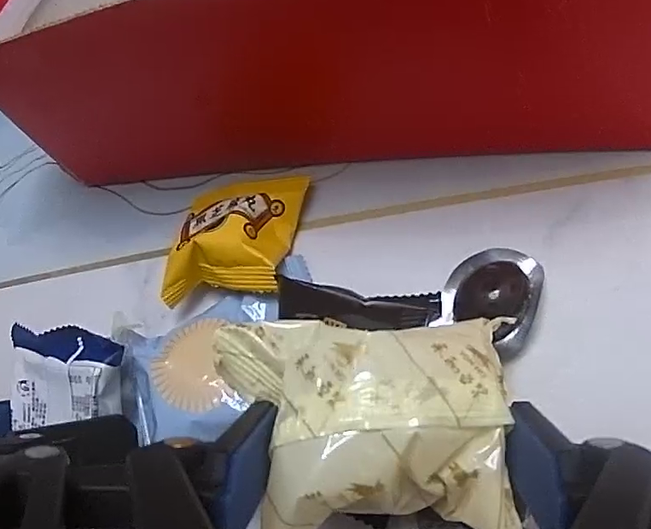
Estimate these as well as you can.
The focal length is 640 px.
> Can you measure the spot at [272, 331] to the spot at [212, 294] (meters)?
0.117 meters
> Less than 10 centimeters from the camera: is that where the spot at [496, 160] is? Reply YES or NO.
NO
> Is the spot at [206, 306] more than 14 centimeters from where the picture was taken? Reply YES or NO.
YES
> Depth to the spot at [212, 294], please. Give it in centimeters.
25.4 centimeters
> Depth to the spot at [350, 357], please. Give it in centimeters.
13.6 centimeters
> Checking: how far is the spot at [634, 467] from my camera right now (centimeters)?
8.2 centimeters
